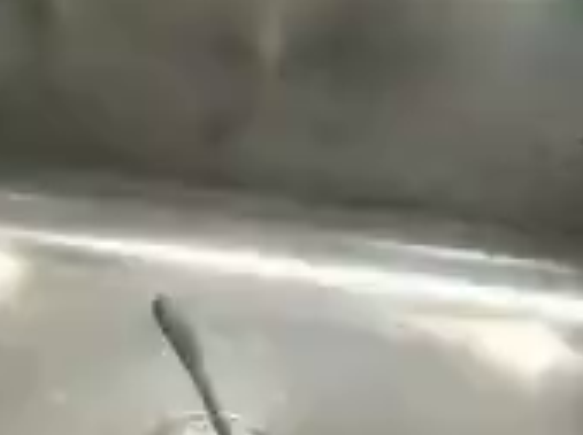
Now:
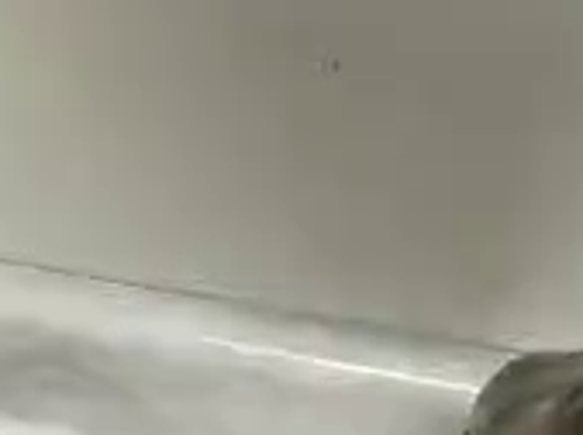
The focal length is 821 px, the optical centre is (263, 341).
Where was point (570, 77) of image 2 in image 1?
out of view
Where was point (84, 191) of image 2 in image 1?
out of view
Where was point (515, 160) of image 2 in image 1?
out of view
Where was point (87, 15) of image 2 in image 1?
out of view
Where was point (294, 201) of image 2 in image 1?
out of view
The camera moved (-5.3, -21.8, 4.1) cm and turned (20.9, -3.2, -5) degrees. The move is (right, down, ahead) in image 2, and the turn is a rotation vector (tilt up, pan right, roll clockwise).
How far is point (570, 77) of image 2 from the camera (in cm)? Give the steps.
Match in image 1: out of view, so can't triangulate
Depth: about 26.7 cm
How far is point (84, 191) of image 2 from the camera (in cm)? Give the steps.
Match in image 1: out of view, so can't triangulate
Depth: about 35.6 cm
